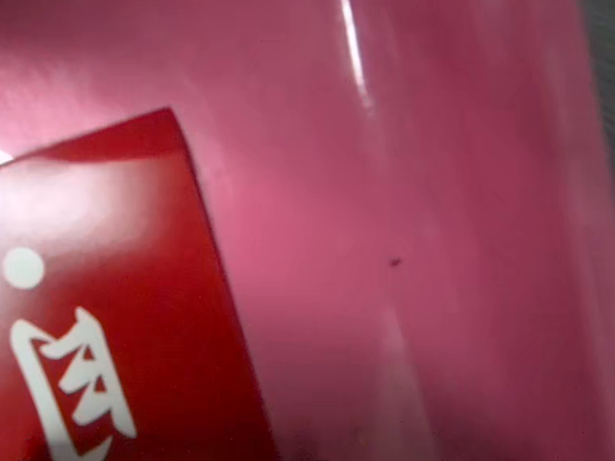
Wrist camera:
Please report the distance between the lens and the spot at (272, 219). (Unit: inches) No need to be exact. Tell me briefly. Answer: The spot at (272, 219) sits 4 inches from the camera.
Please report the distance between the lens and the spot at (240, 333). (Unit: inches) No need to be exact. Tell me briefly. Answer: The spot at (240, 333) sits 4 inches from the camera.
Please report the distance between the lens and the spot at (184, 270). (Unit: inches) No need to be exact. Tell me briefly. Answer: The spot at (184, 270) sits 4 inches from the camera.
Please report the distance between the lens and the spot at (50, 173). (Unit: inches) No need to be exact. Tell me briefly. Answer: The spot at (50, 173) sits 3 inches from the camera.
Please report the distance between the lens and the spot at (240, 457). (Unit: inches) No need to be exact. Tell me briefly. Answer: The spot at (240, 457) sits 4 inches from the camera.
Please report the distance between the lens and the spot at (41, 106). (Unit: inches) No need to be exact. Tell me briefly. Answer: The spot at (41, 106) sits 3 inches from the camera.
